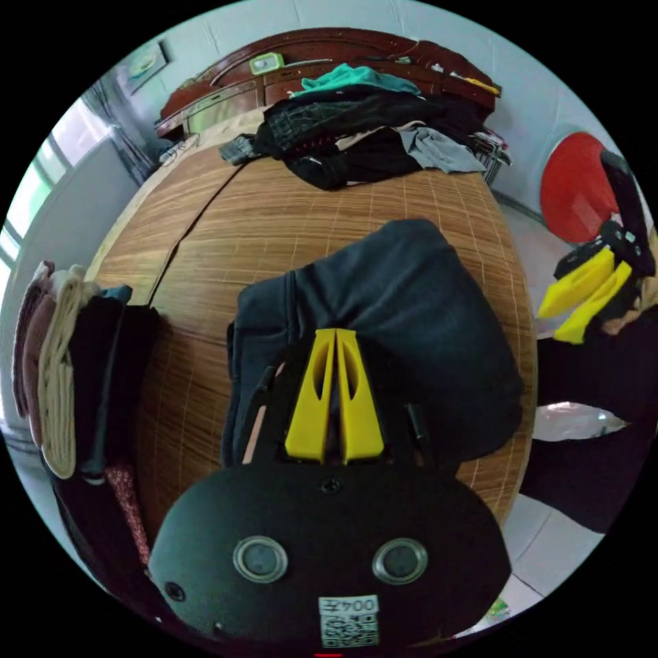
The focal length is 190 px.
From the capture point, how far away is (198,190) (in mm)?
493

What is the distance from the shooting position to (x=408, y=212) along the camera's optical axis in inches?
14.34

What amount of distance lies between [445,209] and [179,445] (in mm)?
769

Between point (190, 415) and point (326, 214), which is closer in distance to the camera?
point (190, 415)

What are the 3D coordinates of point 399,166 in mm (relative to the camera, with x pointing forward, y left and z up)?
(410, -193, 486)

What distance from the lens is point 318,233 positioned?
0.37m

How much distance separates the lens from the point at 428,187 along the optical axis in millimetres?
391

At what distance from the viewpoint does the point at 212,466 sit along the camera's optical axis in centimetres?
25.2

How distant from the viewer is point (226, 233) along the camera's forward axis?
396mm

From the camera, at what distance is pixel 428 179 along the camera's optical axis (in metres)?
0.40

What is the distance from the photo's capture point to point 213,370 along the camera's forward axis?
302 mm

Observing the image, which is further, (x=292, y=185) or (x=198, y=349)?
(x=292, y=185)

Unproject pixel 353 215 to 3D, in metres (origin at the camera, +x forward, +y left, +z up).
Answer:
(0.376, -0.046, 0.262)

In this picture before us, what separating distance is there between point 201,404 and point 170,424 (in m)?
0.10

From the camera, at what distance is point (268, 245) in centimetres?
37.1

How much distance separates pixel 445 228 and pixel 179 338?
24.08 inches

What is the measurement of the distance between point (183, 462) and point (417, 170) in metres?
0.92

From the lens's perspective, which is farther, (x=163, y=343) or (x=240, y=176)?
(x=240, y=176)

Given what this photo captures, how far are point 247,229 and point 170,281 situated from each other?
0.23 m

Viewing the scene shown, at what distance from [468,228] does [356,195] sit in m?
0.28

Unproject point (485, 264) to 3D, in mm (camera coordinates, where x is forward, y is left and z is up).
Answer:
(308, -315, 145)
